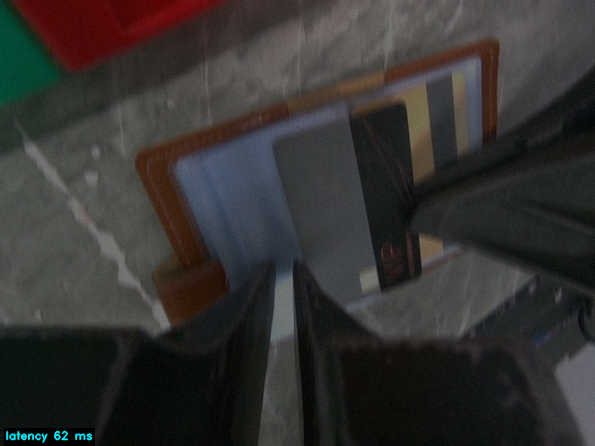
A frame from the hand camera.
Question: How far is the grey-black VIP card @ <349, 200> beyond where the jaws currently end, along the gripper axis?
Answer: 2.3 cm

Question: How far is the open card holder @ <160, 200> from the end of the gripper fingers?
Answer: 6.1 cm

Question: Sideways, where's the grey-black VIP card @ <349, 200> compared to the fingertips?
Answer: right: 2.0 cm

